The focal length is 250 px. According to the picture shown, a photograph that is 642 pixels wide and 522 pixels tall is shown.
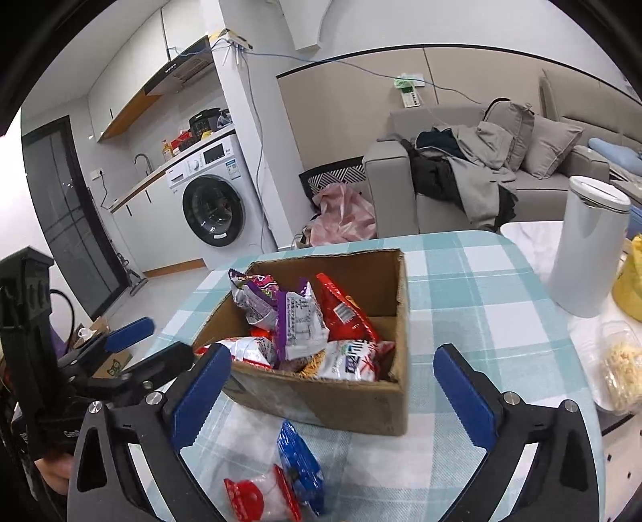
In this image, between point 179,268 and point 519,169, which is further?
point 179,268

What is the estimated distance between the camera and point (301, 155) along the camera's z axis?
1926 mm

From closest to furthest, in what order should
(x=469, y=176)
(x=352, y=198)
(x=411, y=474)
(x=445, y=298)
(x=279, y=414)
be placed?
(x=411, y=474) < (x=279, y=414) < (x=445, y=298) < (x=469, y=176) < (x=352, y=198)

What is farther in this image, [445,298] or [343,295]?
[445,298]

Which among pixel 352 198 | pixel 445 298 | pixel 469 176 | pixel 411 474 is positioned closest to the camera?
pixel 411 474

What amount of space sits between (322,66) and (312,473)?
2.242 metres

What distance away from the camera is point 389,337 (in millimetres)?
317

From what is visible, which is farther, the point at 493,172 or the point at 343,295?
the point at 493,172

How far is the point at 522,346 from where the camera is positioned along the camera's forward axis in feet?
0.798

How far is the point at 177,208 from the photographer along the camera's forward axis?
173.3cm

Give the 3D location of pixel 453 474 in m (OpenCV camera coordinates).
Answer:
(0.117, 0.190, 0.160)

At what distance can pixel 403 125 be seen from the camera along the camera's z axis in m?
1.526

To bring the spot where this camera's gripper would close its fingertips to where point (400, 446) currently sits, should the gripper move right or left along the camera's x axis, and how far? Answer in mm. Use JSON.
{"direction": "right", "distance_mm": 69}

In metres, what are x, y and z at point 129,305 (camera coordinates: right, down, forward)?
(-2.266, 0.306, 2.033)

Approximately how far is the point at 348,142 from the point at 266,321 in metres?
1.908

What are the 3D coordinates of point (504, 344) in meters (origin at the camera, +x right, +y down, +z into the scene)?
(0.225, 0.088, 0.259)

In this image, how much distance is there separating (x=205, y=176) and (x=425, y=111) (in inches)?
64.21

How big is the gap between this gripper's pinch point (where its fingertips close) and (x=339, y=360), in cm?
10.4

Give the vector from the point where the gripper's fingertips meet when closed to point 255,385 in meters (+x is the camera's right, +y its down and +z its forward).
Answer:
(-0.074, 0.065, 0.079)

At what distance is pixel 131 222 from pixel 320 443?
2906 mm

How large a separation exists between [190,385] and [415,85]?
7.042 feet

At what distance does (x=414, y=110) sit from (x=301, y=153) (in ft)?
3.294

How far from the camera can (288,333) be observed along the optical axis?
0.211m

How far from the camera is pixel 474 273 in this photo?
1.266 feet

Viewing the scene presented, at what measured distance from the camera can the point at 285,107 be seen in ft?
5.448

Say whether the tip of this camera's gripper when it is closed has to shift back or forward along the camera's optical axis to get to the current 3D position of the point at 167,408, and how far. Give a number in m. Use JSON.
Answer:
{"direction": "back", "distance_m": 0.071}

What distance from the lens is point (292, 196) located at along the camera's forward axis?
1.665m
